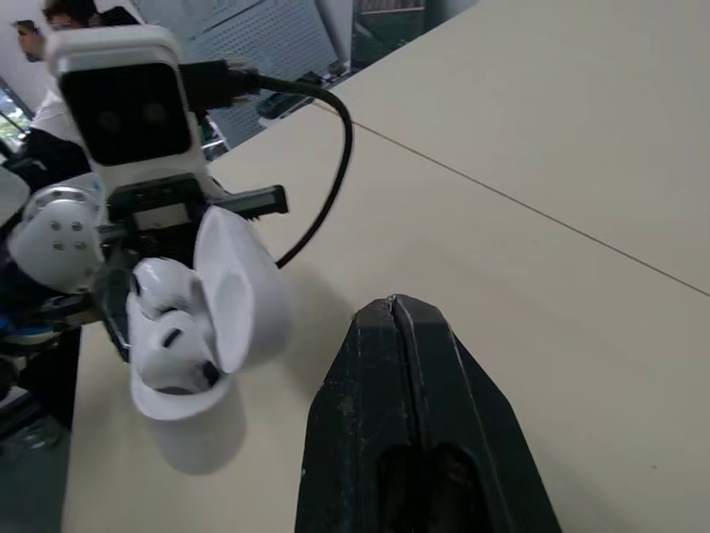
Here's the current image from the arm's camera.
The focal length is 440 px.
point [148, 220] observed depth - 0.178 metres.
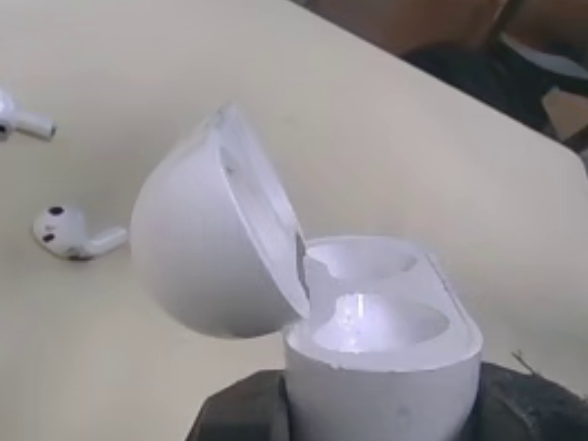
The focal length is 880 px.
point [524, 312] observed depth - 0.383 metres.
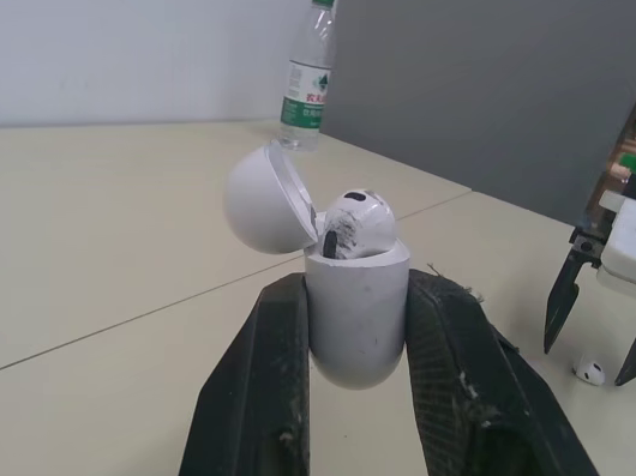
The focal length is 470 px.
point [75, 113] observed depth - 0.608 metres.
